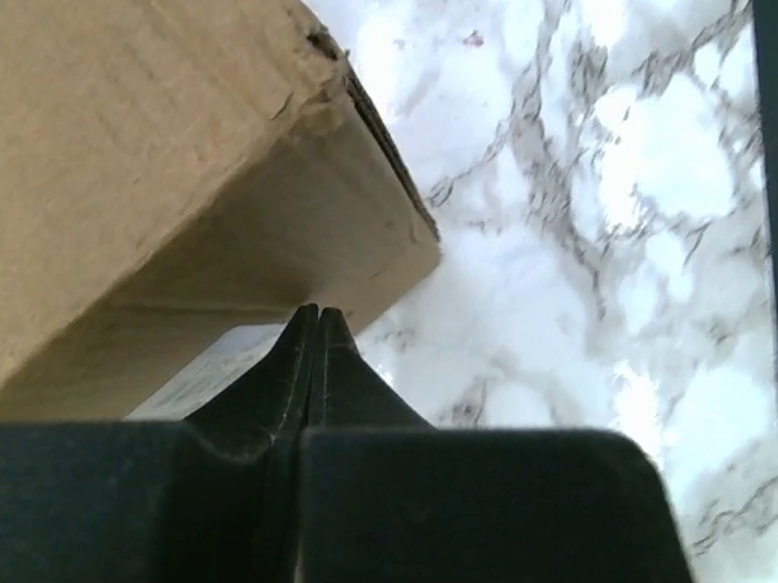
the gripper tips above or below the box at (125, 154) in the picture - Below
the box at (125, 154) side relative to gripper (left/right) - Left
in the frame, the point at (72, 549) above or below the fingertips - Below
